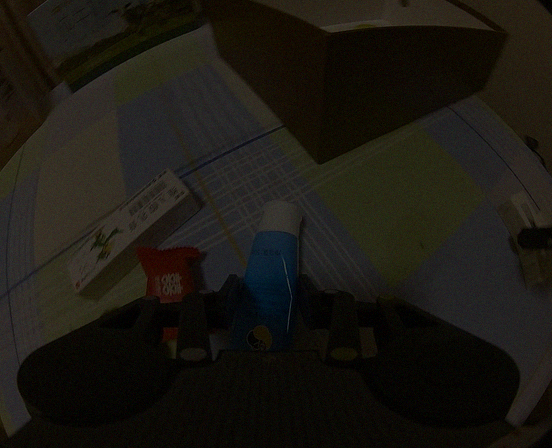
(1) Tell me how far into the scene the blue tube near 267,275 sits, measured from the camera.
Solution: 14.6 cm, roughly.
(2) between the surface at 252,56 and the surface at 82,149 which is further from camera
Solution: It's the surface at 82,149.
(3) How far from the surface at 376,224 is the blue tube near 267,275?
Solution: Just about 9.6 cm.
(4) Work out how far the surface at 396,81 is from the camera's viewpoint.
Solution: Roughly 16.1 cm.
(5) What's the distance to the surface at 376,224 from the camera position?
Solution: Somewhere near 18.5 cm.
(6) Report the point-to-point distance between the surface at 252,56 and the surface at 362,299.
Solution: Looks like 22.9 cm.
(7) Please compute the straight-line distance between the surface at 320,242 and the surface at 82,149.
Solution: I get 30.3 cm.
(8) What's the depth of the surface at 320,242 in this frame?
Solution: That's 18.3 cm.
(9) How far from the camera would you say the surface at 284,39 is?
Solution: 14.6 cm from the camera.
